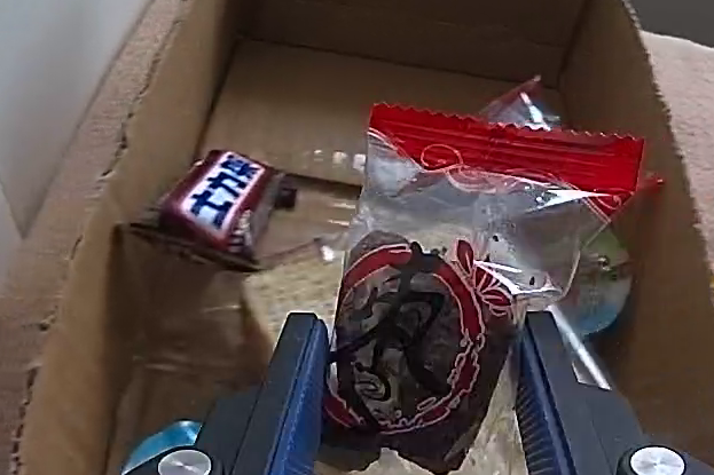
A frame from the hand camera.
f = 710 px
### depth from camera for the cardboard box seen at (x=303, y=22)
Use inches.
About 12.0 inches

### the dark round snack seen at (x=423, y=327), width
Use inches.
About 1.1 inches

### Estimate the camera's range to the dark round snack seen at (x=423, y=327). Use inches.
About 4.6 inches

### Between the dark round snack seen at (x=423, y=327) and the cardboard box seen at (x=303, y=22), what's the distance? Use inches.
About 8.4 inches

